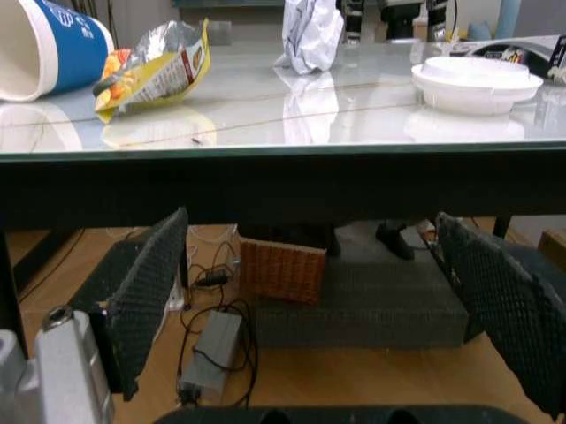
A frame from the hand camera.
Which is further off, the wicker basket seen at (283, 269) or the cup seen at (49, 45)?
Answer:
The wicker basket is farther.
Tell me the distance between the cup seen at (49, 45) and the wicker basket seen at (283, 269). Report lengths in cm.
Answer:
82.4cm
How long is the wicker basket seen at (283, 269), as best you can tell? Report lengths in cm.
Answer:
About 29.2cm.
